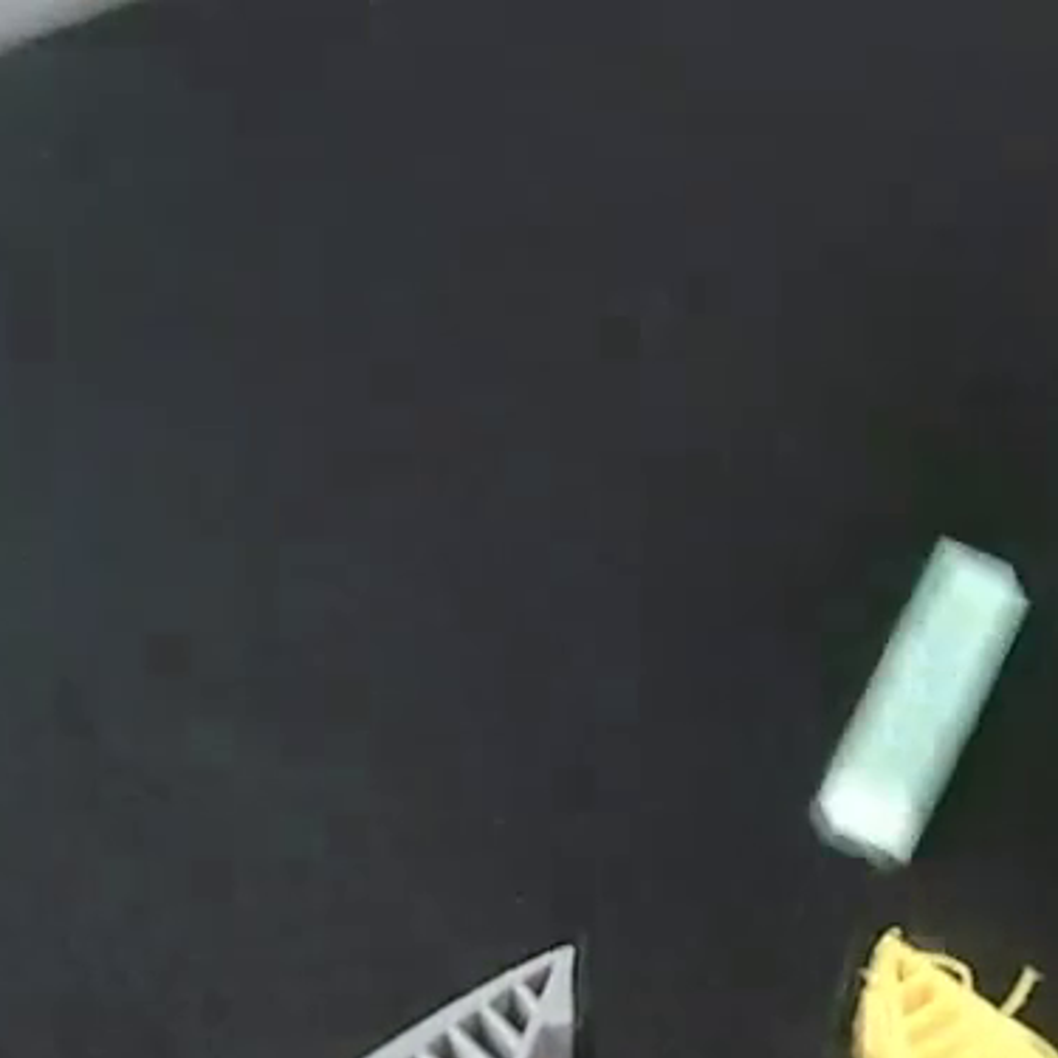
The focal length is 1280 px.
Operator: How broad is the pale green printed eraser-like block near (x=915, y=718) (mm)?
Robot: 22
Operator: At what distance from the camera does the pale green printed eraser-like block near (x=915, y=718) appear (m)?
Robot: 0.247
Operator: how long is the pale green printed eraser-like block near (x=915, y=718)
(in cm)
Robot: 6.3
